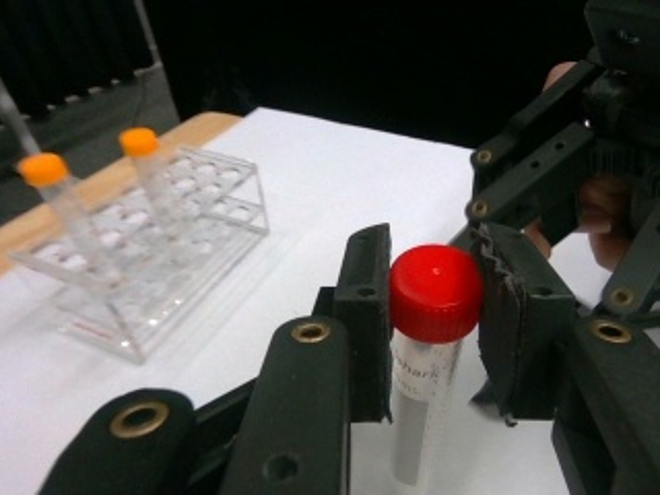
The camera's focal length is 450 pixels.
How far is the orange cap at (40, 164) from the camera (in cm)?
27.8
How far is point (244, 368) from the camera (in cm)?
30.0
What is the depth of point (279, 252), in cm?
38.8
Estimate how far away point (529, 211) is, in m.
0.163
